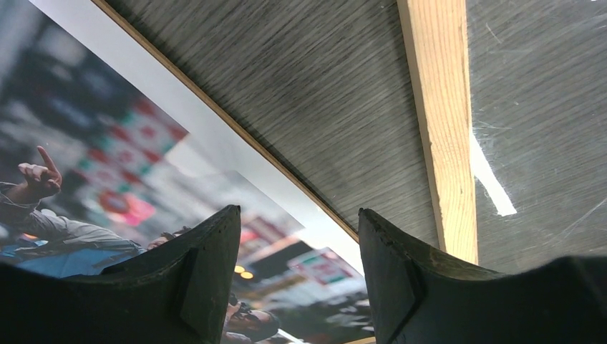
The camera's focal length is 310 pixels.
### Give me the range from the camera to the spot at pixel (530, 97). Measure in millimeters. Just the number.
126

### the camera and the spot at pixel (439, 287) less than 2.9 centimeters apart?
no

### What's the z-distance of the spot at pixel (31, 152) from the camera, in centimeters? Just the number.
15.3

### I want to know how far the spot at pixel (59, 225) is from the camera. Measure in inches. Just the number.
7.5

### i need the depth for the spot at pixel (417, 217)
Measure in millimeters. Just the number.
177

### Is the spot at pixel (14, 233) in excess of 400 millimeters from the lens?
no

